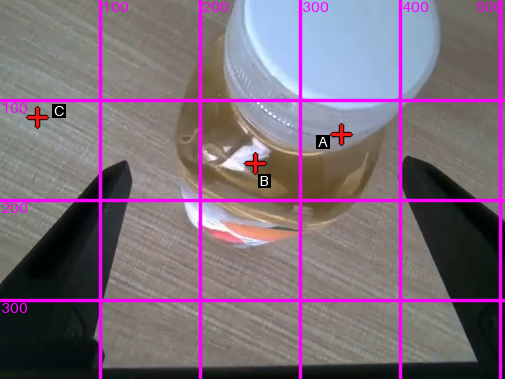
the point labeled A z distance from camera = 0.068 metres.
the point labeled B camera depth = 0.084 metres.
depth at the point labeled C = 0.218 metres.
